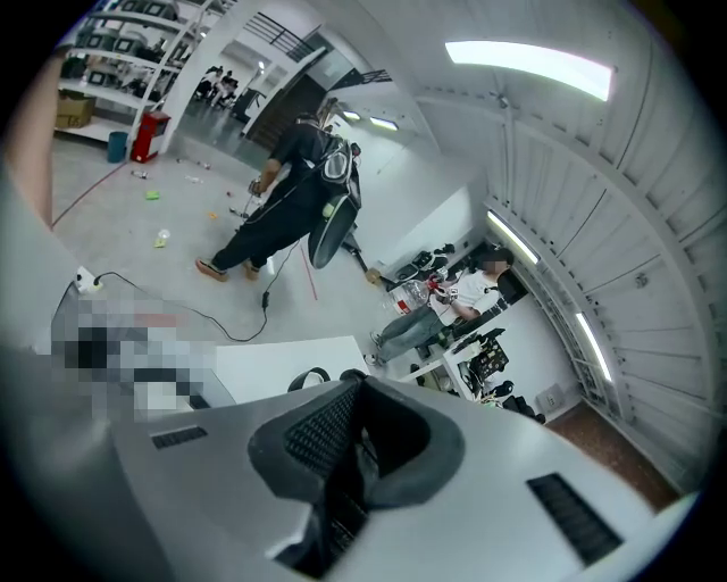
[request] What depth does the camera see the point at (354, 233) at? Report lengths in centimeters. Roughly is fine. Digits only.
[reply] 356
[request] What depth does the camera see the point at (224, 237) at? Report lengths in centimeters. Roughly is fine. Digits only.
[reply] 128
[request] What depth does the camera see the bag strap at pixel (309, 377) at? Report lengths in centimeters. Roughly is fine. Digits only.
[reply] 36
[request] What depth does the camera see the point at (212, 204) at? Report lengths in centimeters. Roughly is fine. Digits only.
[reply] 134
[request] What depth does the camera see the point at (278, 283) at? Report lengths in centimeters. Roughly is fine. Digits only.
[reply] 151
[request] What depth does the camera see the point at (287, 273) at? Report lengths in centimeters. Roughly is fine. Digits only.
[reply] 168
